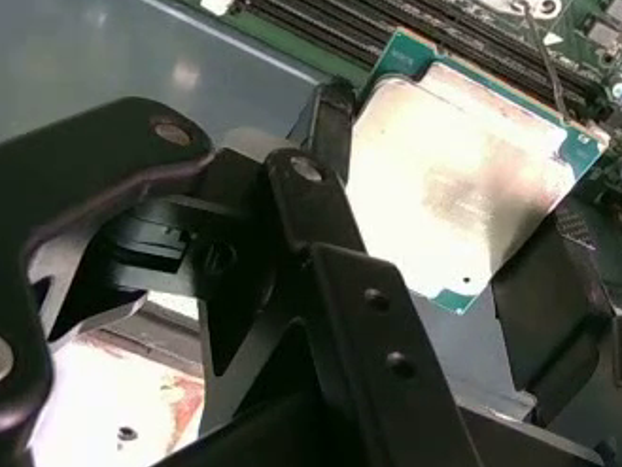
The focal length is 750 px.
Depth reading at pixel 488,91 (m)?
It's roughly 0.141 m from the lens.
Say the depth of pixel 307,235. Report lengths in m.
Around 0.100 m.
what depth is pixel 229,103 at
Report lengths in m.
About 0.249 m from the camera.
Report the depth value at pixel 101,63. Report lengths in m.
Depth: 0.234 m.
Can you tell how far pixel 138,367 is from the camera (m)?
Around 0.423 m.
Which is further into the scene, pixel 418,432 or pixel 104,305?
I think pixel 104,305.
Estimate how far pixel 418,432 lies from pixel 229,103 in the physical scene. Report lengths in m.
~0.190 m
